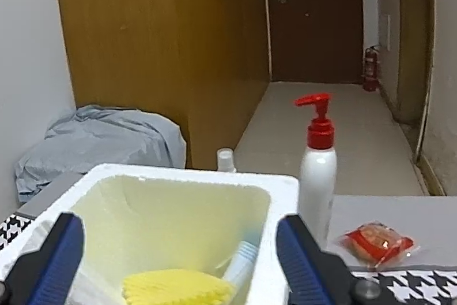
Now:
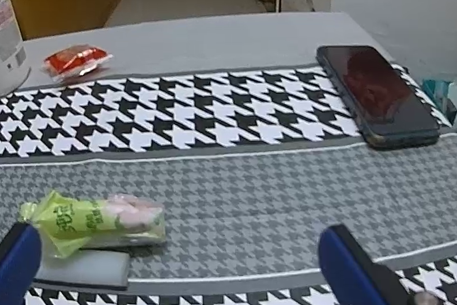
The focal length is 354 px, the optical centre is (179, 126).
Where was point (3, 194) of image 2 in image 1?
out of view
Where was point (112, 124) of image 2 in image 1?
out of view
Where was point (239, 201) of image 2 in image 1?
out of view
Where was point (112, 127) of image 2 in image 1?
out of view
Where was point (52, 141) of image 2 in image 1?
out of view
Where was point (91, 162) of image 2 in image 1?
out of view
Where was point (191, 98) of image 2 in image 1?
out of view
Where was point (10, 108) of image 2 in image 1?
hidden
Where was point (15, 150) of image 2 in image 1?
out of view
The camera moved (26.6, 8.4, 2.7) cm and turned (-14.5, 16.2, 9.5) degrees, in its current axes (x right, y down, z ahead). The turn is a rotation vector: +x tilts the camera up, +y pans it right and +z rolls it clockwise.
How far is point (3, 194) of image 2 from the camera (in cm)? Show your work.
Same point in image 1: out of view, so can't triangulate
Depth by eye ~ 26.0 cm
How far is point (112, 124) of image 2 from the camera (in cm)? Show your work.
Same point in image 1: out of view, so can't triangulate
Depth by eye ~ 31.6 cm
